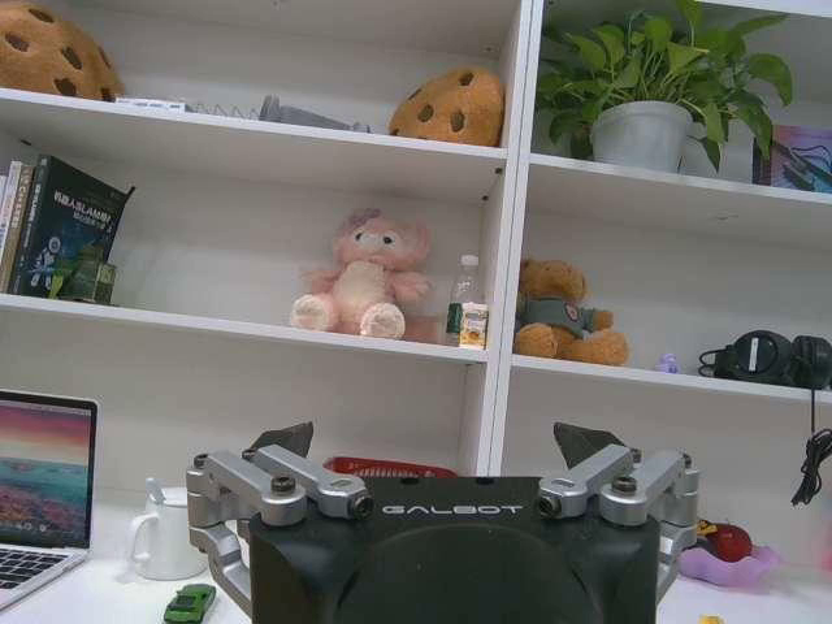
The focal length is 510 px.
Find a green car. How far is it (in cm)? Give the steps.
Pixel: (190, 602)
Edge pixels: (168, 603), (212, 603)
Size in the image = 212 − 168 = 44 px
True size ≈ 4.6 cm
Distance from the camera = focal length × true size ÷ size in the image = 510 × 4.6 ÷ 44 = 53.3 cm
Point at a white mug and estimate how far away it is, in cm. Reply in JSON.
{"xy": [167, 533], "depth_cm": 63.4}
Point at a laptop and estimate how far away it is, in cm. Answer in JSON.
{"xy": [39, 482], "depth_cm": 65.5}
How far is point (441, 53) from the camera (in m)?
1.129
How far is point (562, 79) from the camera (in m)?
0.938
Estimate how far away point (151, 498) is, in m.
0.649
